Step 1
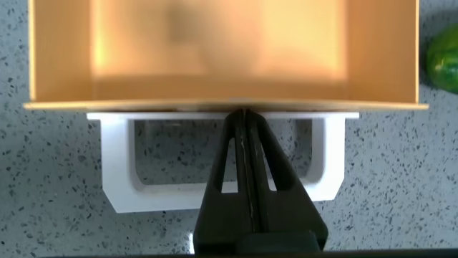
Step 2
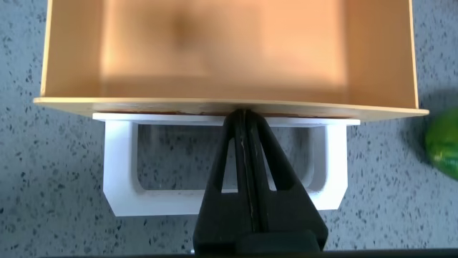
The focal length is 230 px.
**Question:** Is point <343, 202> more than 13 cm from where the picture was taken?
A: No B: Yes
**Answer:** B

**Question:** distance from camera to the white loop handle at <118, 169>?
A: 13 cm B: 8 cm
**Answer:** A

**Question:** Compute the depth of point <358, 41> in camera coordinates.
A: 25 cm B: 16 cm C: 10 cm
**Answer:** B

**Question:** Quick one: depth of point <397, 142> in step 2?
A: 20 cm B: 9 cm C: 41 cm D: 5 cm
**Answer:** A

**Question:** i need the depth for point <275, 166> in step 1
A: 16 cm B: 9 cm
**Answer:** B

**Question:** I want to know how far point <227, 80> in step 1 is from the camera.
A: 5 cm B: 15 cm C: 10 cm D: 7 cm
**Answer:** B

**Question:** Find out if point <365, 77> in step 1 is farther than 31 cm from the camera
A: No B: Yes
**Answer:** A

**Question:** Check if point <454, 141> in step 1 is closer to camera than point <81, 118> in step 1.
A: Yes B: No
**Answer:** B

